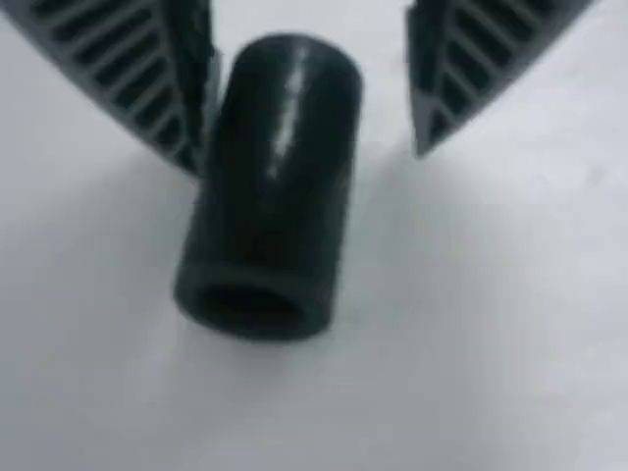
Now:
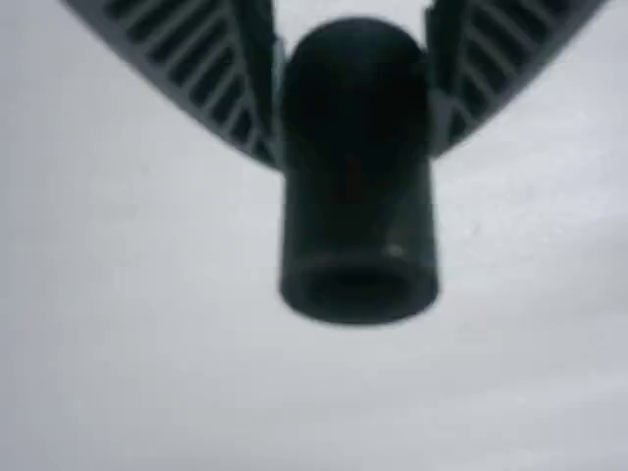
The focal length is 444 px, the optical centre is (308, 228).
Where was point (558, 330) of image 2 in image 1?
[598, 342]
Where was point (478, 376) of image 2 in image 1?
[485, 400]
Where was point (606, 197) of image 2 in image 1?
out of view
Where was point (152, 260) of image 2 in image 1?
out of view
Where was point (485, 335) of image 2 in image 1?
[497, 354]
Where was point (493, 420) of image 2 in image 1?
[500, 443]
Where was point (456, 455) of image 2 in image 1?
out of view
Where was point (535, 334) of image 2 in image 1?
[565, 348]
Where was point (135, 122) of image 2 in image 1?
out of view
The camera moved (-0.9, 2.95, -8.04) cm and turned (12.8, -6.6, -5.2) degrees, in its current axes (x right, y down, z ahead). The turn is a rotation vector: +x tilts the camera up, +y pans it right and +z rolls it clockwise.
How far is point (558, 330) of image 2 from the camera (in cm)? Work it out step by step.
In image 1: (598, 342)
Lens distortion: small
Corrected for the turn = (598, 342) rotated by (-12.8, 6.6, 5.2) degrees = (694, 508)
Disparity in y = 508 − 330 = 178 px
Pixels from centre = 508 − 228 = 280 px
Depth = (focal length × move down − pixels from centre × move ahead) ÷ disparity = (444 × 2.95 − 280 × (-8.04)) ÷ 178 = (1309.8 − (-2251.2)) ÷ 178 = 3561 ÷ 178 = 20.0 cm
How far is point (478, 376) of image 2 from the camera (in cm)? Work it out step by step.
In image 1: (485, 400)
Lens distortion: small
Corrected for the turn = (485, 400) rotated by (-12.8, 6.6, 5.2) degrees = (552, 564)
Disparity in y = 564 − 376 = 188 px
Pixels from centre = 564 − 228 = 336 px
Depth = (focal length × move down − pixels from centre × move ahead) ÷ disparity = (444 × 2.95 − 336 × (-8.04)) ÷ 188 = (1309.8 − (-2701.44)) ÷ 188 = 4011.24 ÷ 188 = 21.3 cm
